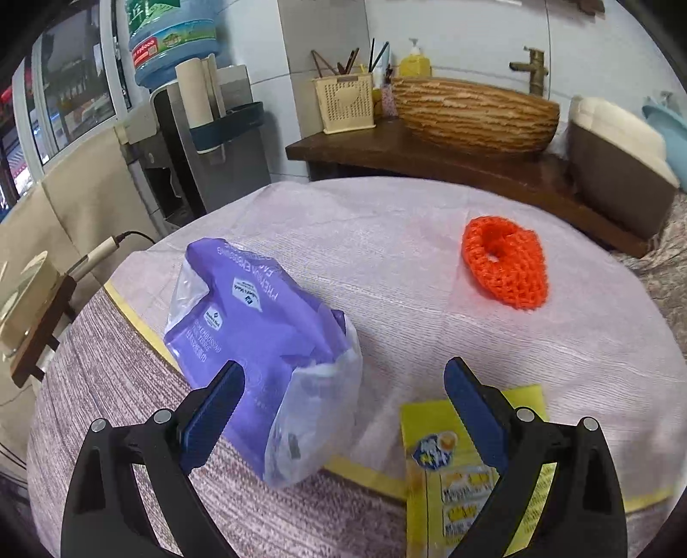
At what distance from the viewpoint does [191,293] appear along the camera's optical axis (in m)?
0.171

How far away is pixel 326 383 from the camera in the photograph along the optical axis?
0.100 metres

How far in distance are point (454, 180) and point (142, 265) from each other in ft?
1.559

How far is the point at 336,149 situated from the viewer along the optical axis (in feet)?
1.624

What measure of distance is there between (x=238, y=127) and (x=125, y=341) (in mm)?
535

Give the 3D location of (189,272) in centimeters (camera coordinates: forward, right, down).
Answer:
(16.7, -11.2, -1.1)

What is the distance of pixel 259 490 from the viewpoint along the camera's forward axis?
0.361ft

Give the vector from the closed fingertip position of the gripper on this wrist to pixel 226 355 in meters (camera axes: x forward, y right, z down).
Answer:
(0.024, -0.076, 0.009)

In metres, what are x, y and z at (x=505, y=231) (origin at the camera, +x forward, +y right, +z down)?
(0.171, 0.122, -0.043)

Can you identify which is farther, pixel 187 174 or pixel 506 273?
pixel 187 174

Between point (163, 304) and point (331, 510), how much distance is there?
224 millimetres

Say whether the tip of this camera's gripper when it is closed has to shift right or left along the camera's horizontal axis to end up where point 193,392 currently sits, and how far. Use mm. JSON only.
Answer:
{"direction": "left", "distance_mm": 56}

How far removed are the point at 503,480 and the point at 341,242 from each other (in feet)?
0.714

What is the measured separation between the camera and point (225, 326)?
6.53 inches

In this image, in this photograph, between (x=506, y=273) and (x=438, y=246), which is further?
(x=438, y=246)

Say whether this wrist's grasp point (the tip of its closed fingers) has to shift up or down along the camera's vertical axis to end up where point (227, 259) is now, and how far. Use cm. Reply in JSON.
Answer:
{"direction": "up", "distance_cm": 5.2}

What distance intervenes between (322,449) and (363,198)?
256mm

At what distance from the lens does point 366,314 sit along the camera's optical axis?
0.184m

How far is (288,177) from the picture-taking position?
718mm

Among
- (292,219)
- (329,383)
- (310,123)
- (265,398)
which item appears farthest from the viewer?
(310,123)

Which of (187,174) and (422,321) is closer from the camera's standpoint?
(422,321)

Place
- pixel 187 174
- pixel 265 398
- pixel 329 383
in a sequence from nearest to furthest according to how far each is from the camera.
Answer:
pixel 329 383
pixel 265 398
pixel 187 174

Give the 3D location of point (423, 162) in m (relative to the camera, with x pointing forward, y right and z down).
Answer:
(0.404, 0.135, -0.216)

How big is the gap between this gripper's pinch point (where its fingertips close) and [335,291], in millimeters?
77

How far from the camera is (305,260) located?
8.89 inches

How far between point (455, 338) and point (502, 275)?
0.180 feet

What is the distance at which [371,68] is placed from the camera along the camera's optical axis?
477 mm
